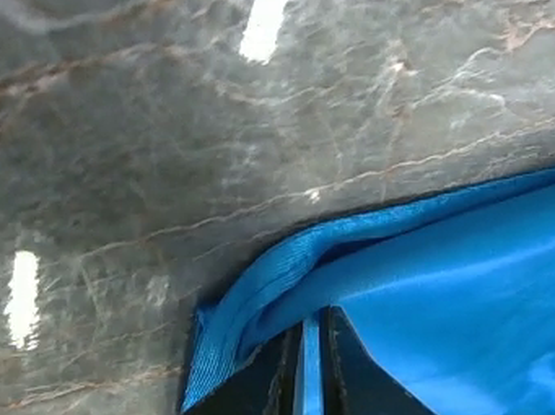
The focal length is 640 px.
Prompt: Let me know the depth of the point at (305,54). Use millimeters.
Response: 94

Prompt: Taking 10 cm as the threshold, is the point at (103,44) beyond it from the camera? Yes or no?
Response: no

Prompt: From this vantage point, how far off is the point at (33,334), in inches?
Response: 4.3

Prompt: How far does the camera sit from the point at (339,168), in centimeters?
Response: 11.9

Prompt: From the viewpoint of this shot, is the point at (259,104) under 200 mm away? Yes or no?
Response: yes

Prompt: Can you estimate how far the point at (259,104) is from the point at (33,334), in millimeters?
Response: 55

